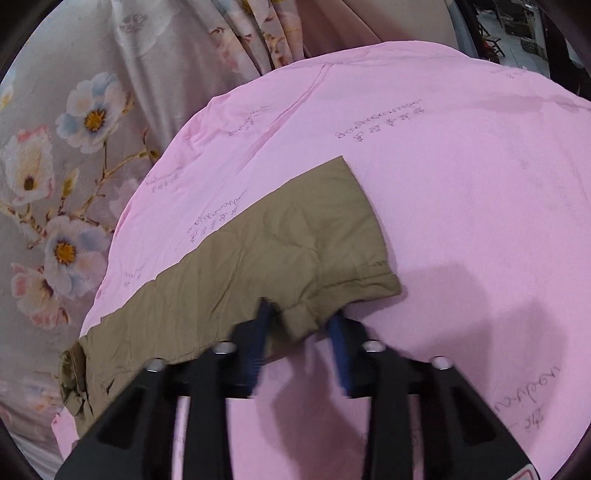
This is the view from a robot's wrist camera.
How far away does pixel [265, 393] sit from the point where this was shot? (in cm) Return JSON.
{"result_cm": 11}

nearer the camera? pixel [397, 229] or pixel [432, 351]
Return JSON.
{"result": "pixel [432, 351]"}

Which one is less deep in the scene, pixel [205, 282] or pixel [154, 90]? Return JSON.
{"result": "pixel [205, 282]"}

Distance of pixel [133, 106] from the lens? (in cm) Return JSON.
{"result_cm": 31}

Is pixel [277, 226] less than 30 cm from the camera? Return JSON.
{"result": true}

